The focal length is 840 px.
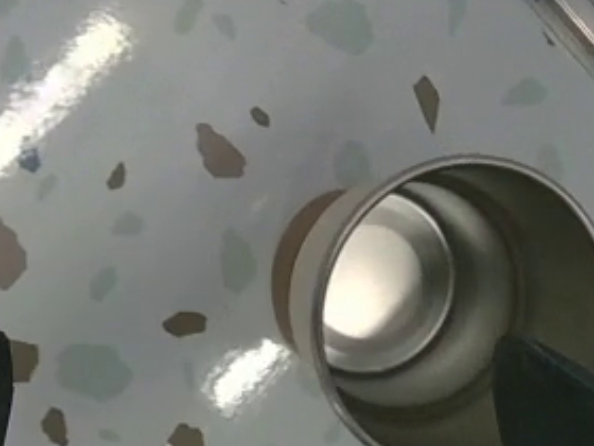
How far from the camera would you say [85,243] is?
0.854 feet

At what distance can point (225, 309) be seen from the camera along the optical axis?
27.1 centimetres

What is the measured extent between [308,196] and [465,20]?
3.13 inches

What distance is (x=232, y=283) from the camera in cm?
27.1

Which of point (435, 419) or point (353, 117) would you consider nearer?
point (435, 419)

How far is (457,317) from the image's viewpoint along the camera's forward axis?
0.280 m

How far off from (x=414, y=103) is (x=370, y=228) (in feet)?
0.145

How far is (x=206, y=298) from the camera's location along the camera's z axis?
269 mm

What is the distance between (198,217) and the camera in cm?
26.8

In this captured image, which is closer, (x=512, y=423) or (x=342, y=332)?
(x=512, y=423)

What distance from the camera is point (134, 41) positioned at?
261mm

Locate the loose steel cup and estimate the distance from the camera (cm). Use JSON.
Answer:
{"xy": [455, 306], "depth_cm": 28.0}

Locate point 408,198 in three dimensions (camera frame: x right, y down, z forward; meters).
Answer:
(0.037, -0.008, 0.281)

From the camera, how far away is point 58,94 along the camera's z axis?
257 mm

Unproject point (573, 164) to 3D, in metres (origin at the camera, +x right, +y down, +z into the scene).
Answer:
(0.096, -0.020, 0.295)

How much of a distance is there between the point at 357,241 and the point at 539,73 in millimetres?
86

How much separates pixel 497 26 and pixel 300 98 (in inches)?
2.86

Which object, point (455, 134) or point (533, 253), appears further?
point (455, 134)
